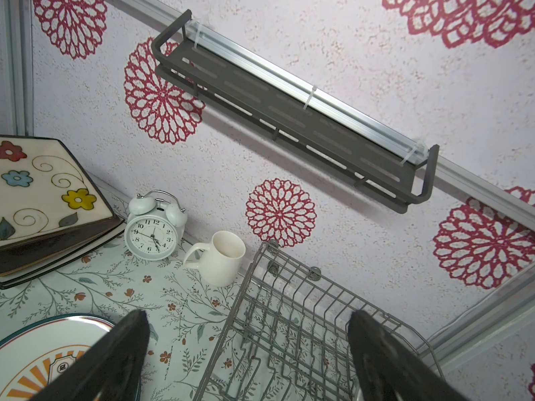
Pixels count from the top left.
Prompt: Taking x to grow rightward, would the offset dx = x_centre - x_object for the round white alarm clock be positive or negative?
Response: positive

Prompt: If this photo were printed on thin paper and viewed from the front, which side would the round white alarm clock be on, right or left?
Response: left

